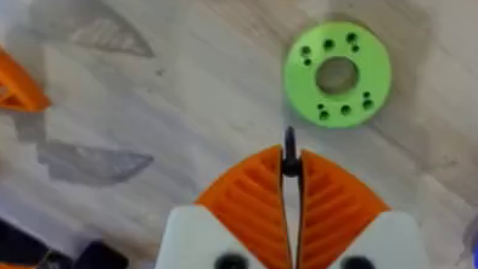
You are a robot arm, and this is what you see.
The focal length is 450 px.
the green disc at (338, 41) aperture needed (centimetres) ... 9
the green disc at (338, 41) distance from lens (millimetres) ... 357
